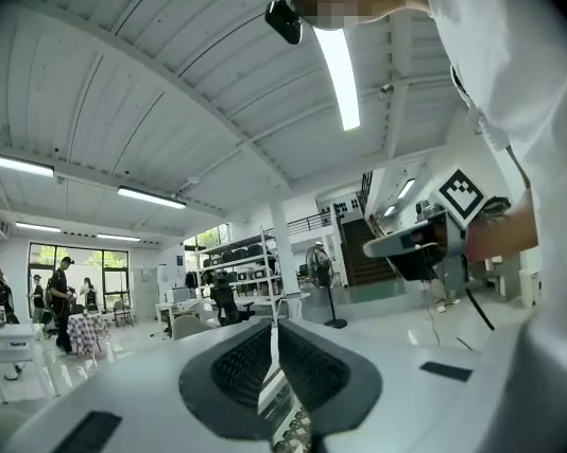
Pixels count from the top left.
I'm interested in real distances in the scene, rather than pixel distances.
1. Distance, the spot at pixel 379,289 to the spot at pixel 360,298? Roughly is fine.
Somewhere around 0.7m.
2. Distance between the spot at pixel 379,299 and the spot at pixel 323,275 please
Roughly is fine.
1.1m or so.
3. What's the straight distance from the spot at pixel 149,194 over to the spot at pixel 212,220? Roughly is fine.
Looks like 2.3m.
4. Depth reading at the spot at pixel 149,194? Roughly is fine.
That's 2.1m.
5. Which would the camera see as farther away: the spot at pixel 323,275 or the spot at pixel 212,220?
Farther: the spot at pixel 212,220
